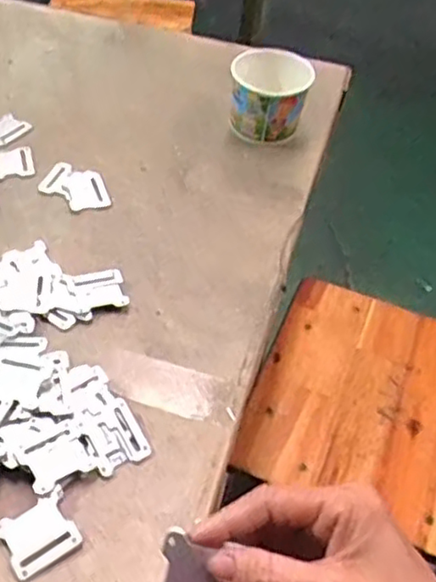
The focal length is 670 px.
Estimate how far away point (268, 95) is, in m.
0.740
